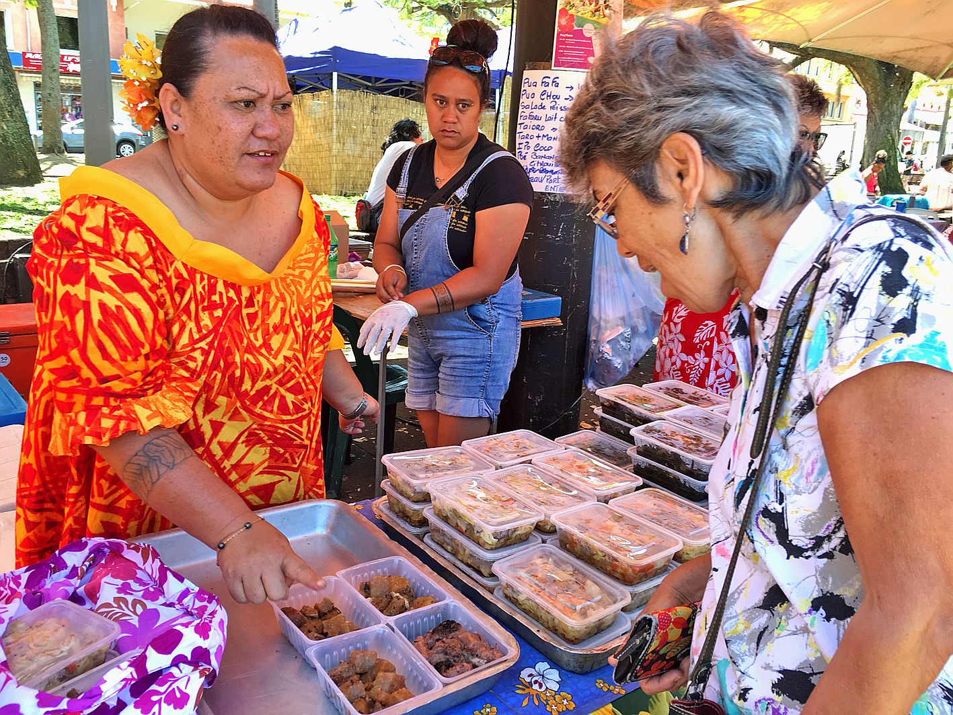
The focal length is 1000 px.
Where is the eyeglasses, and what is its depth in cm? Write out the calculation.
Pixel: (606, 209)
Opposite edges: (602, 229), (626, 176)
Size in pixels = sqrt((626 - 602)^2 + (229 - 176)^2) = 58 px
True size ≈ 7.9 cm
Depth = focal length * true size / size in pixels = 1000 * 7.9 / 58 = 136.2 cm
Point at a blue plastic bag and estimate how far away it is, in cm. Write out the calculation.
Pixel: (619, 314)
Opposite edges: (613, 384), (615, 241)
Size in pixels = sqrt((615 - 613)^2 + (384 - 241)^2) = 143 px
True size ≈ 52.8 cm
Depth = focal length * true size / size in pixels = 1000 * 52.8 / 143 = 369.2 cm
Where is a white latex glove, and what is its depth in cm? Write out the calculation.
Pixel: (385, 326)
Opposite edges: (359, 347), (409, 303)
Size in pixels = sqrt((409 - 359)^2 + (347 - 303)^2) = 67 px
True size ≈ 17.2 cm
Depth = focal length * true size / size in pixels = 1000 * 17.2 / 67 = 256.7 cm
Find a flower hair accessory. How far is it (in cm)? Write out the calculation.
Pixel: (141, 81)
Opposite edges: (137, 32), (144, 130)
Size in pixels = sqrt((144 - 137)^2 + (130 - 32)^2) = 98 px
True size ≈ 17.3 cm
Depth = focal length * true size / size in pixels = 1000 * 17.3 / 98 = 176.5 cm
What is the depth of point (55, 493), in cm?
174.0
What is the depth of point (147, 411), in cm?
156.3
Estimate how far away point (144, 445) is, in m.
1.564
